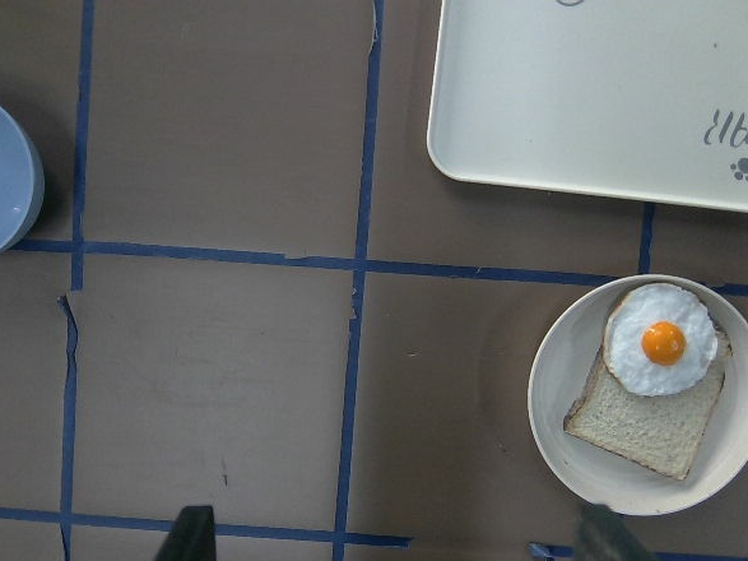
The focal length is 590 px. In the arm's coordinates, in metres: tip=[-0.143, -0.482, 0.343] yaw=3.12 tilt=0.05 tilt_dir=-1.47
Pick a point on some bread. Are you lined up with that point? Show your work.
Bread: pixel (655, 432)
Spot straight below the gripper: (361, 352)
Offset right in the image ~ 0.244 m
Offset up in the image ~ -0.067 m
Image right, in the arm's axes = (cos(yaw), sin(yaw)) = (cos(3.12), sin(3.12)) = (-1.000, 0.022)
Image up, in the arm's axes = (-sin(yaw), cos(yaw)) = (-0.022, -1.000)
Move = offset right * image right + offset up * image up = 0.244 * (-1.000, 0.022) + (-0.067) * (-0.022, -1.000) = (-0.243, 0.072) m
New position = tip + move = (-0.143, -0.482) + (-0.243, 0.072) = (-0.386, -0.410) m
Length of the move = sqrt((-0.243)**2 + 0.072**2) = 0.253 m
Lined up (within 0.02 m)? 0.253 >= 0.02, so no
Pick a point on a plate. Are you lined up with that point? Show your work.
Plate: pixel (596, 474)
Spot straight below the gripper: (361, 352)
Offset right in the image ~ 0.200 m
Offset up in the image ~ -0.105 m
Image right, in the arm's axes = (cos(yaw), sin(yaw)) = (cos(3.12), sin(3.12)) = (-1.000, 0.022)
Image up, in the arm's axes = (-sin(yaw), cos(yaw)) = (-0.022, -1.000)
Move = offset right * image right + offset up * image up = 0.200 * (-1.000, 0.022) + (-0.105) * (-0.022, -1.000) = (-0.198, 0.109) m
New position = tip + move = (-0.143, -0.482) + (-0.198, 0.109) = (-0.341, -0.373) m
Length of the move = sqrt((-0.198)**2 + 0.109**2) = 0.226 m
Lined up (within 0.02 m)? 0.226 >= 0.02, so no
